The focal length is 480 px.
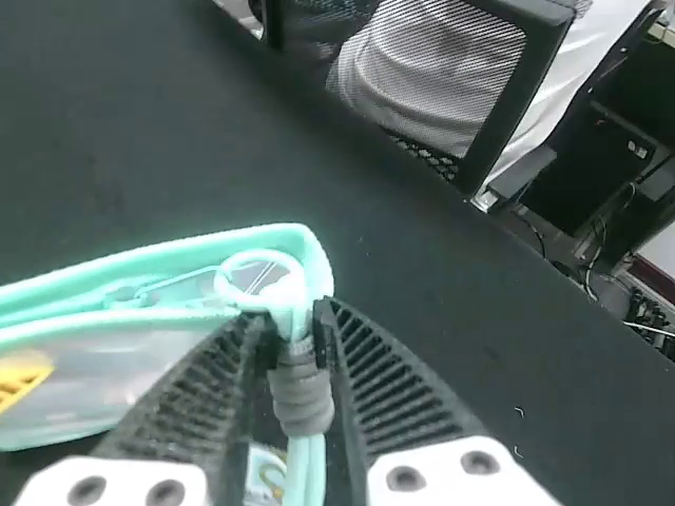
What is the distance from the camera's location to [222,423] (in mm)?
88

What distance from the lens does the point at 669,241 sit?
110.0cm

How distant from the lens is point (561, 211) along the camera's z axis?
1.140 m

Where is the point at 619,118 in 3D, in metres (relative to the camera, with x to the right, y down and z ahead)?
(0.593, -0.263, 0.988)

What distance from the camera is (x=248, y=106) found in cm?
52.1

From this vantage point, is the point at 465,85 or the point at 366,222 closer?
the point at 366,222

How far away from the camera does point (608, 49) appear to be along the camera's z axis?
1.937ft

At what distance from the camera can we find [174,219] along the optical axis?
39.7cm

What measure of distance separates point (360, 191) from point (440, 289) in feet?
0.424

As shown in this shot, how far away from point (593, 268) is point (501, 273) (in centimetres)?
82.3

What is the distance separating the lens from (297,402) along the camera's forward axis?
138mm

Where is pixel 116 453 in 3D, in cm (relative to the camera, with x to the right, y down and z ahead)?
(-3.5, 3.4, 7.9)

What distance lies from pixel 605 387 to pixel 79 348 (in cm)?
42.1

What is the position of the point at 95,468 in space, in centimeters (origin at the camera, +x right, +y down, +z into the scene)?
(-3.6, 3.4, 7.4)

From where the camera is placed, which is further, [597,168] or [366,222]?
[597,168]

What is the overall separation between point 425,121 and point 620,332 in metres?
0.352

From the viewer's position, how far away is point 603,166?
1.033 m

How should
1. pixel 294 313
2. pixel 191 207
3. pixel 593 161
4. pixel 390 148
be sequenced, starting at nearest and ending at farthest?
pixel 294 313 → pixel 191 207 → pixel 390 148 → pixel 593 161

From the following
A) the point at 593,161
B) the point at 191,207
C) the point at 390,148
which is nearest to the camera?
the point at 191,207

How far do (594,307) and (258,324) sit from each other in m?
0.452

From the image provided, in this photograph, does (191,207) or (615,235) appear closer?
(191,207)

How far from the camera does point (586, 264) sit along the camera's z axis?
3.749 feet

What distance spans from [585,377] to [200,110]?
443 millimetres
